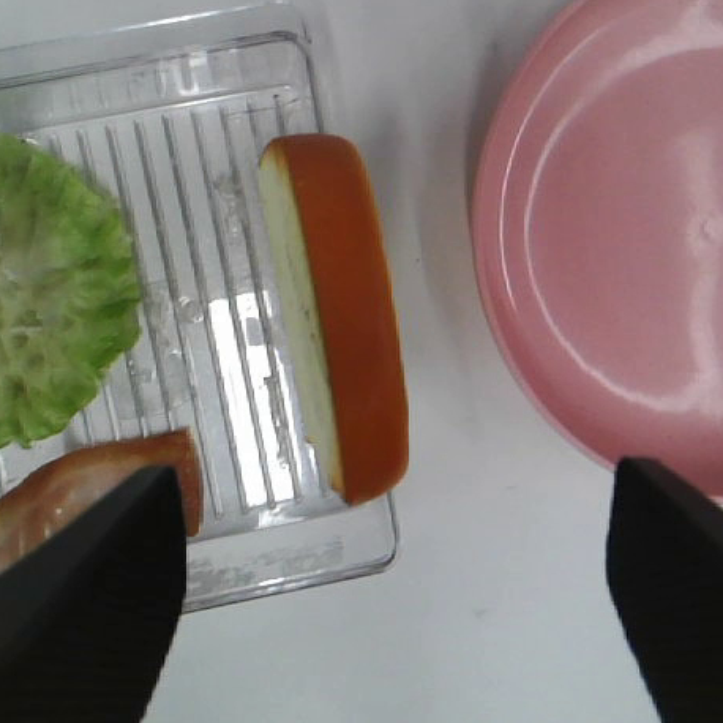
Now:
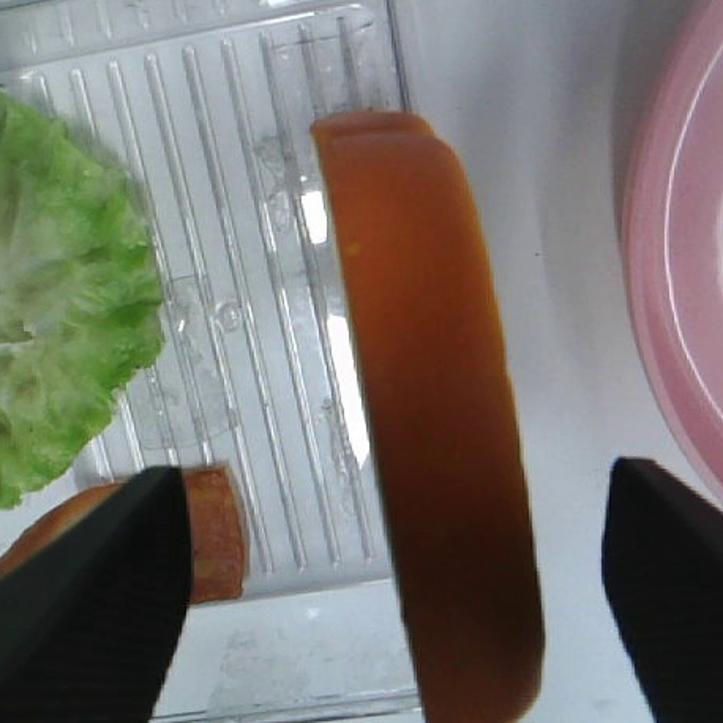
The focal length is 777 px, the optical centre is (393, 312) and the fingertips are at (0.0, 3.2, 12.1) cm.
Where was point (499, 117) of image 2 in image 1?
[388, 164]
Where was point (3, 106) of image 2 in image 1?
[28, 153]
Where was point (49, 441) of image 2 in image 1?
[51, 405]
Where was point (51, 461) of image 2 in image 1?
[51, 421]
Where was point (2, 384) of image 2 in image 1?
[20, 356]
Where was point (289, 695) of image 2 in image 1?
[240, 584]
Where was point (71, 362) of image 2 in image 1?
[69, 346]
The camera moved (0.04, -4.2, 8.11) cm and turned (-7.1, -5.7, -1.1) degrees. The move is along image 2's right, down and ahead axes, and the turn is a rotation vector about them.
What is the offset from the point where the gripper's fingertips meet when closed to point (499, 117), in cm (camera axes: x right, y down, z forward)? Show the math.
Same point in image 1: (388, 164)
Lens distortion: small
Corrected for the turn = (388, 164) rotated by (7.1, 5.7, 1.1) degrees = (471, 61)
Parallax in y = 61 − 117 = -56 px
Pixels from centre = 61 − 312 = -251 px
Depth = (focal length × move down − pixels from centre × move ahead) ÷ parallax = (777 × (-4.2) − (-251) × 8.11) ÷ (-56) = (-3263.4 − (-2035.61)) ÷ (-56) = -1227.79 ÷ (-56) = 21.9 cm
Right of the camera = (x − centre x) × depth ÷ focal length = (499 − 393) × 21.9 ÷ 777 = 3.0 cm
Down from the camera = (y − centre y) × depth ÷ focal length = (117 − 312) × 21.9 ÷ 777 = -5.5 cm
From the fingertips = (right, down, depth) − fingertips = (3.0, -5.5, 21.9) − (0.0, 3.2, 12.1) = (3.0, -8.7, 9.8) cm
Between the fingers? no
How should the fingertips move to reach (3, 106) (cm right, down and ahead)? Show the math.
Same point in image 1: (28, 153)
Lens distortion: small
Corrected for the turn = (28, 153) rotated by (7.1, 5.7, 1.1) degrees = (112, 52)
Parallax in x = 112 − 3 = 109 px
Pixels from centre = 112 − 393 = -281 px
Depth = (focal length × move right − pixels from centre × move ahead) ÷ parallax = (777 × 0.04 − (-281) × 8.11) ÷ 109 = (31.08 − (-2278.91)) ÷ 109 = 2309.99 ÷ 109 = 21.2 cm
Right of the camera = (x − centre x) × depth ÷ focal length = (3 − 393) × 21.2 ÷ 777 = -10.6 cm
Down from the camera = (y − centre y) × depth ÷ focal length = (106 − 312) × 21.2 ÷ 777 = -5.6 cm
From the fingertips = (right, down, depth) − fingertips = (-10.6, -5.6, 21.2) − (0.0, 3.2, 12.1) = (-10.6, -8.8, 9.1) cm
Between the fingers? no
